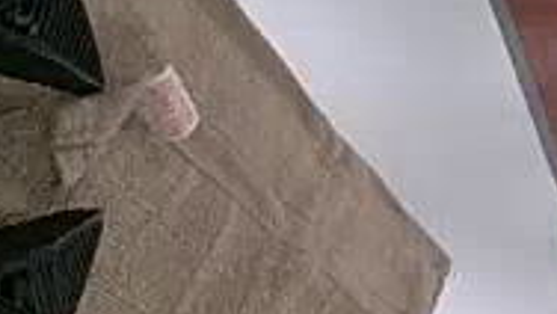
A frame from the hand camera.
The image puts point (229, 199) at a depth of 267 millimeters.
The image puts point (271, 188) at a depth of 285 millimeters.
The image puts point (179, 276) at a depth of 252 millimeters.
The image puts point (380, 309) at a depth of 359 millimeters.
